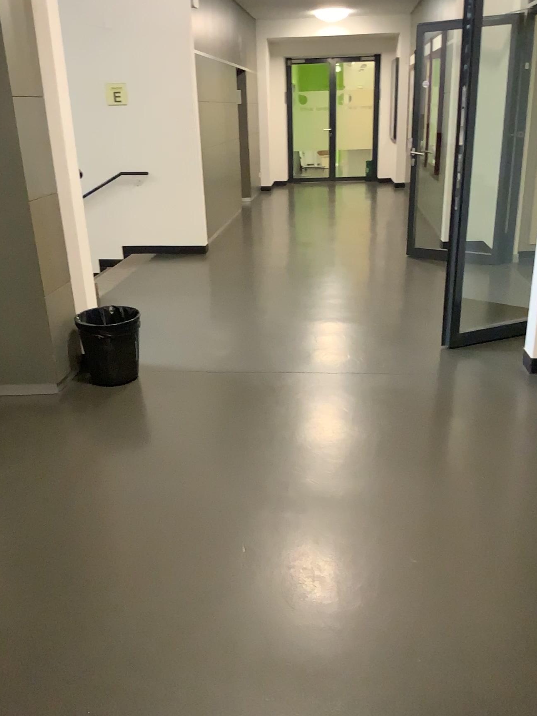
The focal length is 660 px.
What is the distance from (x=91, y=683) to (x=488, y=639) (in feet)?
3.80

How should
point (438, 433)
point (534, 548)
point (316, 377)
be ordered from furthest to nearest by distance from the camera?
point (316, 377) → point (438, 433) → point (534, 548)

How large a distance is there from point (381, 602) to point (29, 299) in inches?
98.3

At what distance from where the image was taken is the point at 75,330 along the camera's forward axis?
12.4ft

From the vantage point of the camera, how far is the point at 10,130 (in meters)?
3.36

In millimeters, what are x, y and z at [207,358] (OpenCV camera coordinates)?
(-396, 4, 4293)

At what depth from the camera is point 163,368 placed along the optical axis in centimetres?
416

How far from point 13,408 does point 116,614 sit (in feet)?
6.17

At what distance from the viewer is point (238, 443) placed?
10.5 feet

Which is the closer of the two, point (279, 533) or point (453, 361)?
point (279, 533)

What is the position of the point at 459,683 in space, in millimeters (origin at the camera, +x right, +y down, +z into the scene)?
(526, 893, 1822)

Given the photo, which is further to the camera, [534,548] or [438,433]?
[438,433]

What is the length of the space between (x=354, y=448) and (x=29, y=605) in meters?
1.55

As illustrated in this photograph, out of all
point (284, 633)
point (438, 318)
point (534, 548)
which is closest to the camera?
point (284, 633)

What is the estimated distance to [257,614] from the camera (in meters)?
2.11

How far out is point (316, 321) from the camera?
4937mm

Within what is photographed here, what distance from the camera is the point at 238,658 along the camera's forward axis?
1.94 metres

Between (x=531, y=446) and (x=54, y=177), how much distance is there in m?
2.85

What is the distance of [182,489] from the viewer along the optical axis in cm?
283

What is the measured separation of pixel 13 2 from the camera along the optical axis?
3.29 metres

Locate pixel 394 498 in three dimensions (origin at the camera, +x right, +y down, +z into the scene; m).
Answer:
(0.51, 0.57, 2.70)

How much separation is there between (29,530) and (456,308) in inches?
116

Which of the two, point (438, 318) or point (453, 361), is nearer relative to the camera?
point (453, 361)
